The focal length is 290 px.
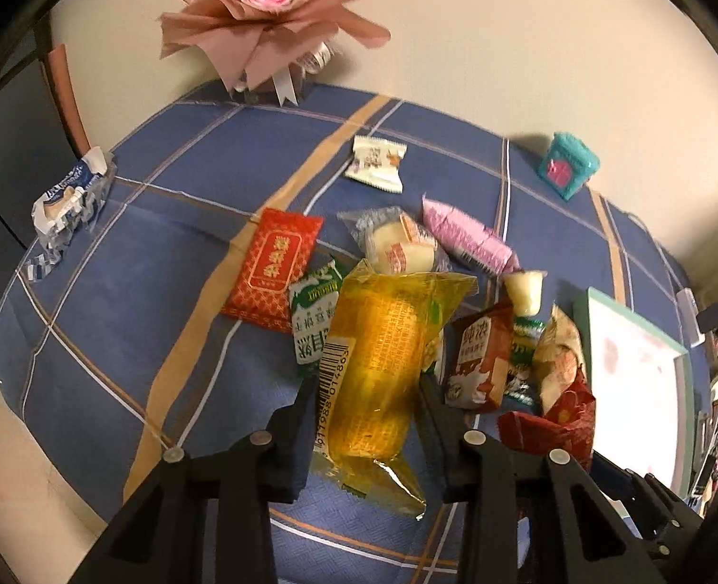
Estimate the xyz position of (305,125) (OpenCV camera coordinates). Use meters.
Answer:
(-0.075, -0.236, 0.360)

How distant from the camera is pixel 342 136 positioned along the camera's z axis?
35.0cm

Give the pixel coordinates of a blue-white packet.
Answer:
(71, 201)

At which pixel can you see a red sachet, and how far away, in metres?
(275,263), 0.231 metres

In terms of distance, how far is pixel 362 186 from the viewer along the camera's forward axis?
300 millimetres

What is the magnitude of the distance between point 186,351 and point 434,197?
0.933 ft

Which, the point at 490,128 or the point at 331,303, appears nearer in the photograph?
the point at 331,303

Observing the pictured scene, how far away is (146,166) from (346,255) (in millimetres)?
331

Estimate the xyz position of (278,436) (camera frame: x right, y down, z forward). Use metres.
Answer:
(-0.024, 0.042, 0.076)

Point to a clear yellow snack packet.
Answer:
(379, 353)

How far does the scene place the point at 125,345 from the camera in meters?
0.188

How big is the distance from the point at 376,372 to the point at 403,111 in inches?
17.86

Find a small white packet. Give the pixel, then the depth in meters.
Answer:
(377, 163), 0.298 meters

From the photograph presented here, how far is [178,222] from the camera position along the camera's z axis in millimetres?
255

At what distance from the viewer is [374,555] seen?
0.448ft

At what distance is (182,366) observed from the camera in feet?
0.618

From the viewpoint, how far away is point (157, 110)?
1.315 ft

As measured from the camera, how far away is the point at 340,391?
104mm

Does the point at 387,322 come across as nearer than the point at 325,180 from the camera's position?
Yes

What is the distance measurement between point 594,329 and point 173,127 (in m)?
0.662

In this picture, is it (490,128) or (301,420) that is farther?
(490,128)
